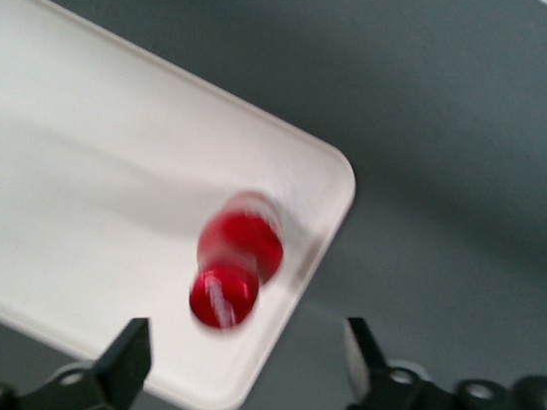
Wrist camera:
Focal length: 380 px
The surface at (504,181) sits 338 mm from the camera.
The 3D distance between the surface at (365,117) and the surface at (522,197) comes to 160 mm.
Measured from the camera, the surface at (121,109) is 321 mm away.
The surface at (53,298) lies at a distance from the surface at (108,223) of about 88 mm.
